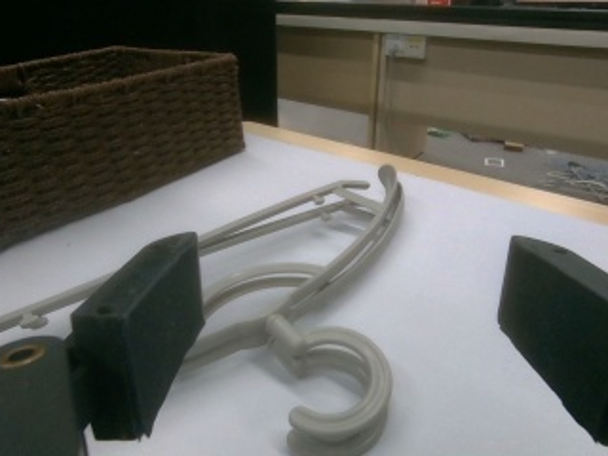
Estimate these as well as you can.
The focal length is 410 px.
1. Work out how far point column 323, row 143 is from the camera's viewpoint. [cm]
I'd estimate 64.9 centimetres.
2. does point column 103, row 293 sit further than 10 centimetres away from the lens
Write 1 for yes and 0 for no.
0
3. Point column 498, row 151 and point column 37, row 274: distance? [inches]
Best guess: 94.6 inches.
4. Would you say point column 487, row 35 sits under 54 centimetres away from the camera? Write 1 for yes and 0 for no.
0
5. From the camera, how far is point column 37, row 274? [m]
I'd say 0.341 metres.
